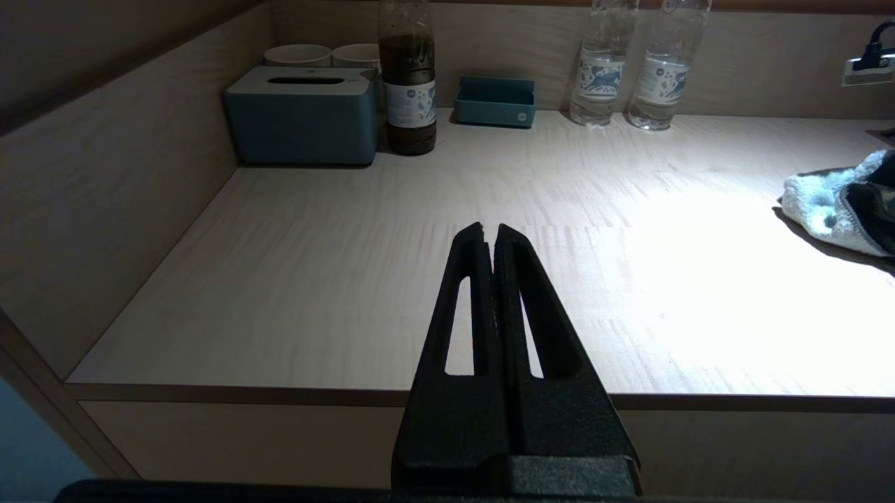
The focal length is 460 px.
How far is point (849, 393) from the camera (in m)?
0.316
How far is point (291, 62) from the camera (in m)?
0.586
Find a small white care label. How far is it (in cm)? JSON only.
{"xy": [408, 98], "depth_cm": 53.9}
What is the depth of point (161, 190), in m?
0.408
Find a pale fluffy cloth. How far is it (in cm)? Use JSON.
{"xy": [812, 201], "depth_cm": 47.5}
